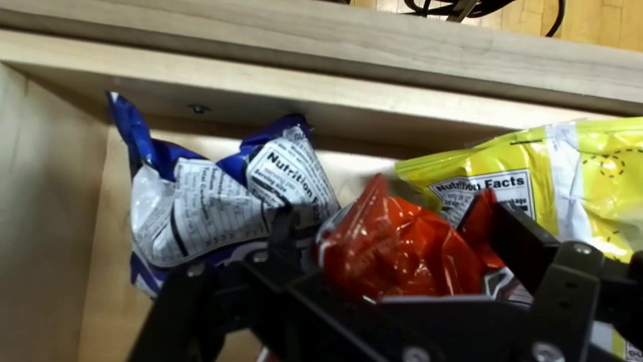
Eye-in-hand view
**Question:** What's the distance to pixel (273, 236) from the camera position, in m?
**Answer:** 0.130 metres

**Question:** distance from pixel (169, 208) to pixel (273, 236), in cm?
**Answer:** 4.4 centimetres

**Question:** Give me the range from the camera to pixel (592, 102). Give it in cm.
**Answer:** 14.2 centimetres

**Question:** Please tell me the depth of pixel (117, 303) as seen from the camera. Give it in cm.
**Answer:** 22.3 centimetres

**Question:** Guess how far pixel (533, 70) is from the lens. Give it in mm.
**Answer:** 137 millimetres

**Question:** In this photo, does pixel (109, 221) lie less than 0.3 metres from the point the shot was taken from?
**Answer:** yes

